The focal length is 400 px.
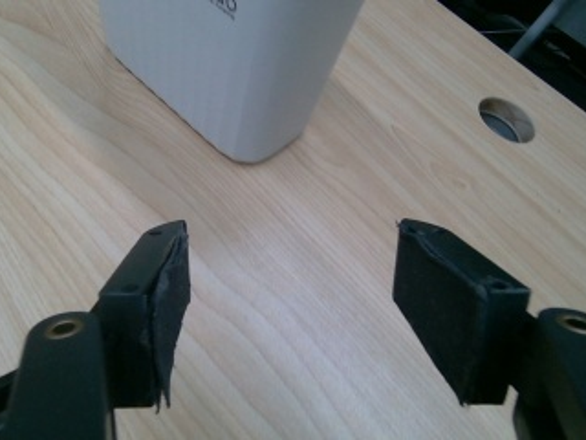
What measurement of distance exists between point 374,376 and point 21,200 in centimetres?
19.7

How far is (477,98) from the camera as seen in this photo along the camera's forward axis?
34.3 cm

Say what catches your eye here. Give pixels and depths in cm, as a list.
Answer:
- bin (233,70): 18.3 cm

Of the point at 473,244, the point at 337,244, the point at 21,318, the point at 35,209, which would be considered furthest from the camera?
the point at 473,244

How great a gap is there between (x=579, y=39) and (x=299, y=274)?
1.628 metres

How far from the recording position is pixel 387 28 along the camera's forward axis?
363 millimetres

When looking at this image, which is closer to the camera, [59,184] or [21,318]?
[21,318]

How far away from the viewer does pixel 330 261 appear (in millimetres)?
224

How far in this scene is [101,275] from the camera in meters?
0.183

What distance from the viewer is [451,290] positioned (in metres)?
0.081

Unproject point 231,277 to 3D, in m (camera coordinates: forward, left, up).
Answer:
(0.202, 0.032, -0.030)

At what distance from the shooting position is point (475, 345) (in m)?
0.075

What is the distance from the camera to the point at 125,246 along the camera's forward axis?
19.4 cm

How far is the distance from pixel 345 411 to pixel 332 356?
25 millimetres

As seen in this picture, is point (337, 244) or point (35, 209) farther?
point (337, 244)

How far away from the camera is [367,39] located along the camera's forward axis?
345 mm

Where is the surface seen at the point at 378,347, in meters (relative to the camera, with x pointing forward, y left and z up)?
(0.206, -0.043, -0.065)

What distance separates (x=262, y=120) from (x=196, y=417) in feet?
0.471
